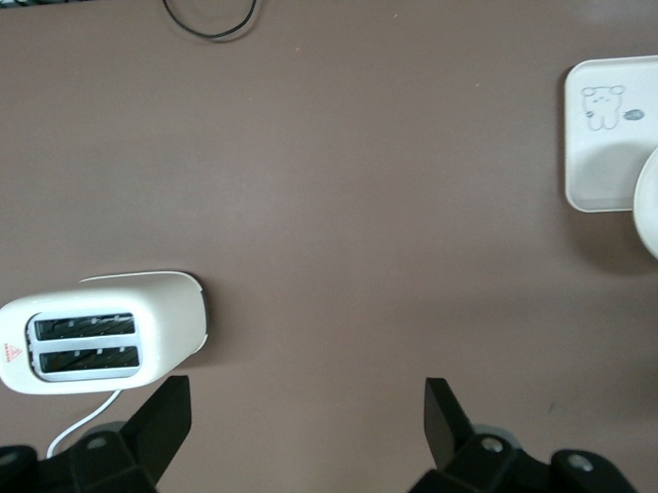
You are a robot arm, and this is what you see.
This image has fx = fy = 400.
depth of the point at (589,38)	583 mm
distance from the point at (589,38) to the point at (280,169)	498 mm
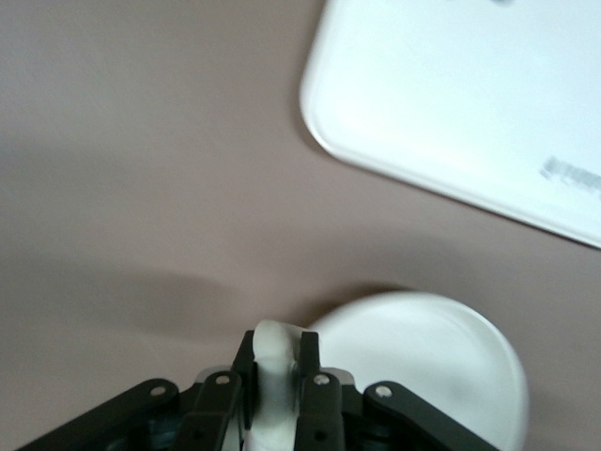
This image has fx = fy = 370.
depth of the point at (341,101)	229 mm
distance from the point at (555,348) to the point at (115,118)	367 mm
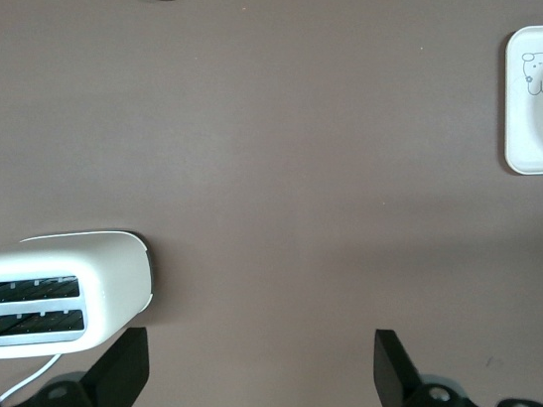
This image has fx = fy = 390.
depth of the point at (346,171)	597 mm
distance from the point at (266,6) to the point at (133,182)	340 mm
